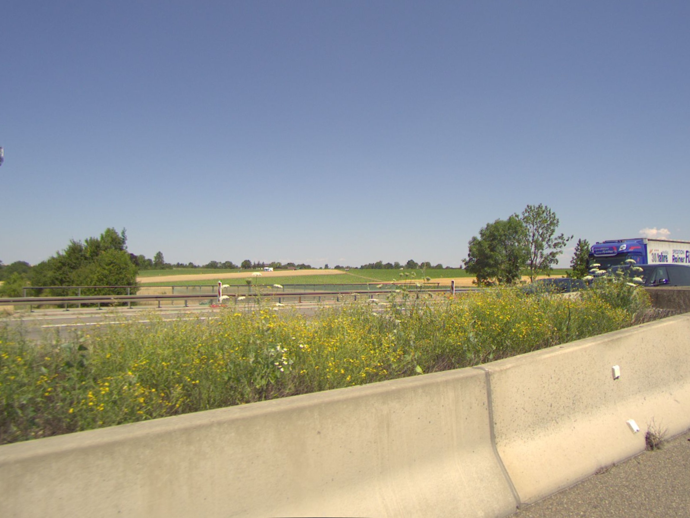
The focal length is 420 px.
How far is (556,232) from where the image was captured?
4215 centimetres

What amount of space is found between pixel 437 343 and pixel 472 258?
1583 inches

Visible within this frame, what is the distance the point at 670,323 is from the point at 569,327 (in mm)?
1087

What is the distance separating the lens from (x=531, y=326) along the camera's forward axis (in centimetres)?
421

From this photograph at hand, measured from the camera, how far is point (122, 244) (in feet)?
122

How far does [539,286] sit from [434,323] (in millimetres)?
2289

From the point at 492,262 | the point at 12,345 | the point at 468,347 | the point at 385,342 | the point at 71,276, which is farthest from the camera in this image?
the point at 492,262

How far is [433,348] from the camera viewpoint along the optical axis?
3.66m

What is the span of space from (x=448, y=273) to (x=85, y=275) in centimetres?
2767

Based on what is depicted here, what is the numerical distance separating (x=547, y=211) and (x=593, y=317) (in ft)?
134

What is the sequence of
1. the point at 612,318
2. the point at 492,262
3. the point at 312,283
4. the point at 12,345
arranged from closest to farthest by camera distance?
the point at 612,318
the point at 12,345
the point at 312,283
the point at 492,262

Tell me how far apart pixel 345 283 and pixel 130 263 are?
1914 centimetres

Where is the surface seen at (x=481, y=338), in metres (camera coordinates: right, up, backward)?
(1.28, -0.71, -4.05)

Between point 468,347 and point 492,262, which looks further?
point 492,262

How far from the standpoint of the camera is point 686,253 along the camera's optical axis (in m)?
33.7

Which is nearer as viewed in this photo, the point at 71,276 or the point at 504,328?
the point at 504,328

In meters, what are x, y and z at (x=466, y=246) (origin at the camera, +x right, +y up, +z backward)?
(11.59, 1.11, -41.43)

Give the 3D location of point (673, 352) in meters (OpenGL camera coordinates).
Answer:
(3.44, -0.94, -4.64)

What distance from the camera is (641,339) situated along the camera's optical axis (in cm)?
421

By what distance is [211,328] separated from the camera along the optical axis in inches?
134

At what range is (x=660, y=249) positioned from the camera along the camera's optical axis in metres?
31.2

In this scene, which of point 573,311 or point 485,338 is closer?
point 485,338

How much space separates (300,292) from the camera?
82.1 ft
